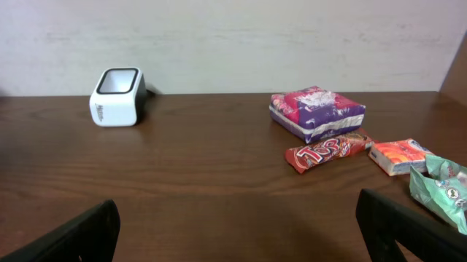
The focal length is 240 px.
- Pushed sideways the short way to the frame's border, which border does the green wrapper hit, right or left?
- right
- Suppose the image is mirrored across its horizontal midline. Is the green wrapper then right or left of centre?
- right
